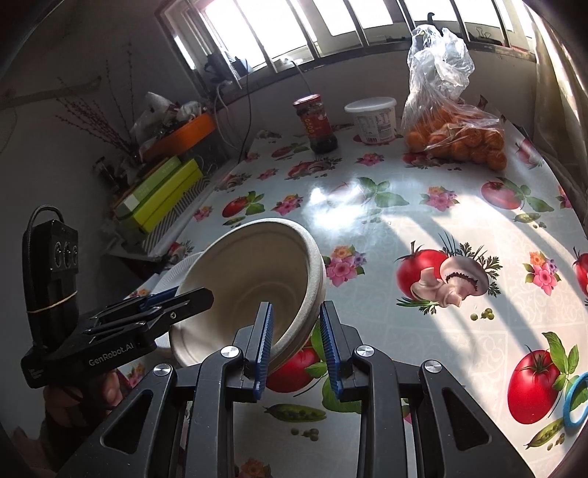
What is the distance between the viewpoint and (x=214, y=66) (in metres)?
0.56

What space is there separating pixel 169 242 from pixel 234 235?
0.44 metres

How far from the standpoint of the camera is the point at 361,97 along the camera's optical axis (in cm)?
49.3

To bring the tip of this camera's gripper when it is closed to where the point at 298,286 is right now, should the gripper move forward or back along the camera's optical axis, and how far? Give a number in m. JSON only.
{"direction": "forward", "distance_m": 0.045}

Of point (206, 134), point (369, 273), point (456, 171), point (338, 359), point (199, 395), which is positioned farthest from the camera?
point (206, 134)

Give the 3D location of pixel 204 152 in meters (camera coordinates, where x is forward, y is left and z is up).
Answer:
(0.701, 0.315, 0.346)

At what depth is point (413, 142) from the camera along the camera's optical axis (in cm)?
33.8

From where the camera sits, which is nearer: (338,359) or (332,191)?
(338,359)

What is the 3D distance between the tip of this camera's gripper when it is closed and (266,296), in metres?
0.07

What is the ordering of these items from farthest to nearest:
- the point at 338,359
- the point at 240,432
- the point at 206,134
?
1. the point at 206,134
2. the point at 240,432
3. the point at 338,359

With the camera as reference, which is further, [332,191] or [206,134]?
[206,134]

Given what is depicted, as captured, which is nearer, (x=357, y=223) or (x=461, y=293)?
(x=461, y=293)

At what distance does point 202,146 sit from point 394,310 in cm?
77.0

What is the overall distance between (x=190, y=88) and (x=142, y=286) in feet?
2.29

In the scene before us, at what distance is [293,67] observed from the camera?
48.8 centimetres

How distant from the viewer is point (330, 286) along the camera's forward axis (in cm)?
24.4

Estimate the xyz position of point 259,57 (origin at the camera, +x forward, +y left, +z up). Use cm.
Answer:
(50.5, 10.5, 59.5)

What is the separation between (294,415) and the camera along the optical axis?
16.1 cm

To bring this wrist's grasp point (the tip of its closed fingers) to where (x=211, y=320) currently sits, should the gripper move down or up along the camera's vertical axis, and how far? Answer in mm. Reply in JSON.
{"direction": "down", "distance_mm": 24}

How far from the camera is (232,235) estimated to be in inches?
7.72

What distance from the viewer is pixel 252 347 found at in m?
0.08

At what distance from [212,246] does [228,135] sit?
679 mm

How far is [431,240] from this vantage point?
8.88 inches

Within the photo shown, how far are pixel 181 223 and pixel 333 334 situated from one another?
0.59m

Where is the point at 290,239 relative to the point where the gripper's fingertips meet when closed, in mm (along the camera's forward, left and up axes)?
(42, 3, 44)

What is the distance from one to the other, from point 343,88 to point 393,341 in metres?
0.61

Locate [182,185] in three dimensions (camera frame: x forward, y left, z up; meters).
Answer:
(0.616, 0.341, 0.197)
